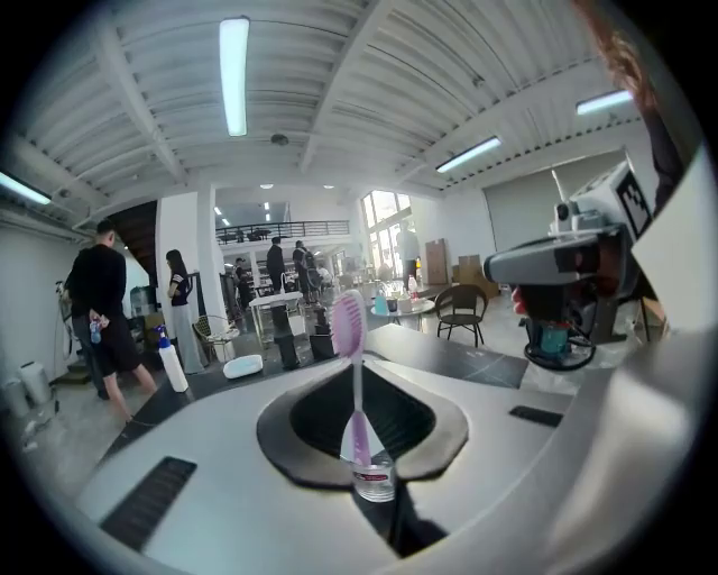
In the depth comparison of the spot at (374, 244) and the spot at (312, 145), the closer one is the spot at (312, 145).
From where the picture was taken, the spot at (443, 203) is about 13.2 ft away.
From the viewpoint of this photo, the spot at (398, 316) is 3.5 ft away.
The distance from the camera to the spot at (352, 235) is 17.3 ft.
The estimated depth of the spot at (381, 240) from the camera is 16.6 ft.
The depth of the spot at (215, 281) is 6.2 ft.
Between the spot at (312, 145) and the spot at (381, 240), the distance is 11.8 ft.
